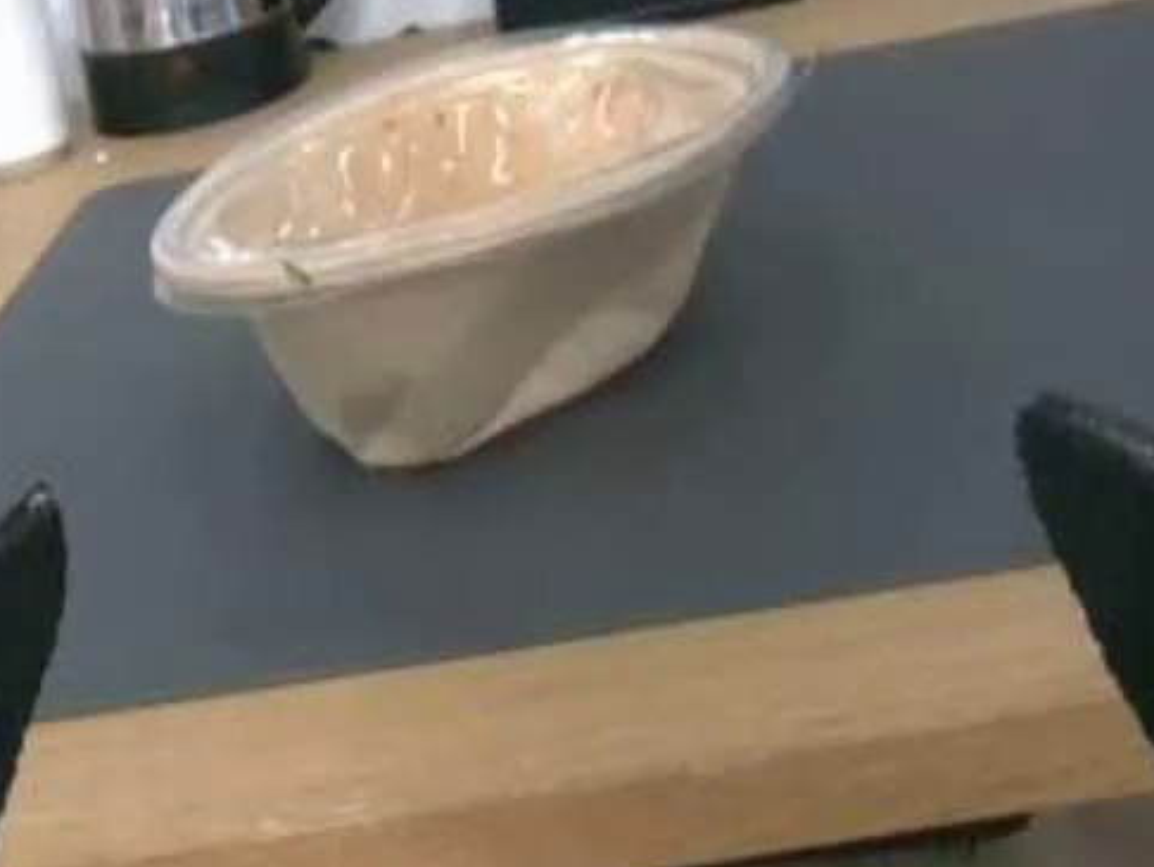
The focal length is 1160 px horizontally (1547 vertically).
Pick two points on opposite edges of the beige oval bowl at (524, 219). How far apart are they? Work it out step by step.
Actual size ≈ 15.9 cm
Edge pixels: (258, 334), (779, 110)
Size in the image = √((779 − 258)² + (334 − 110)²) = 567 px
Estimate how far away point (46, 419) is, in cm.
43.1
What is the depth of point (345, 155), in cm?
40.4
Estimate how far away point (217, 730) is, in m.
0.276
